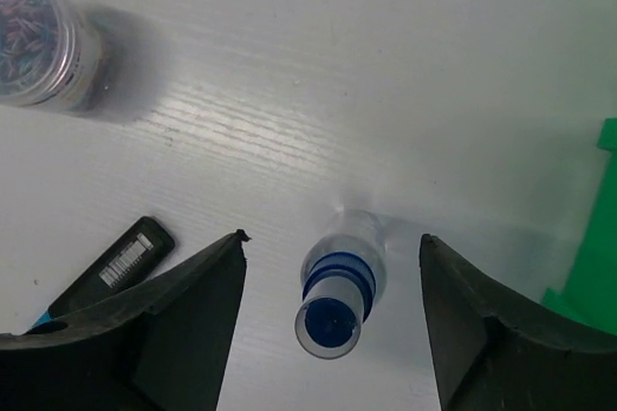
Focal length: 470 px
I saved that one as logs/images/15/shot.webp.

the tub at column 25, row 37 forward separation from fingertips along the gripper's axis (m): 0.09
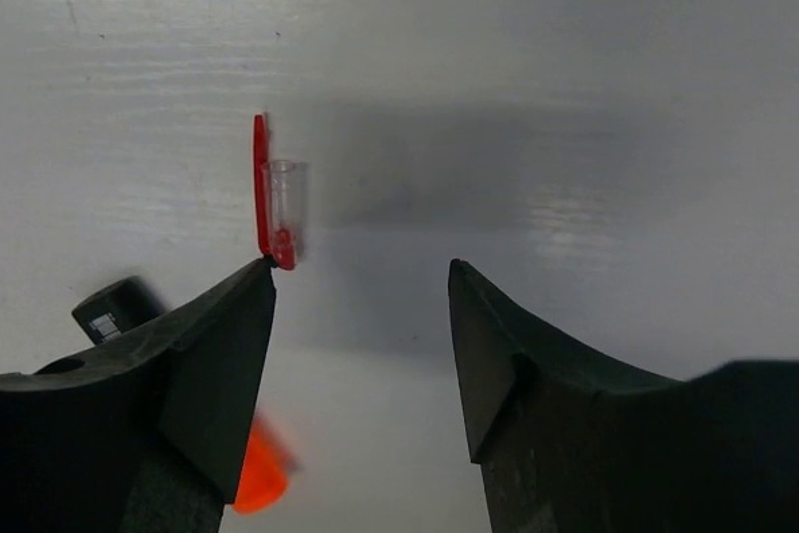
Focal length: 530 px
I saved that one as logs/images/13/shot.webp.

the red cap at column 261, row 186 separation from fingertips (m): 0.04
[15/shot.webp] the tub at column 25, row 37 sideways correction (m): left by 0.13
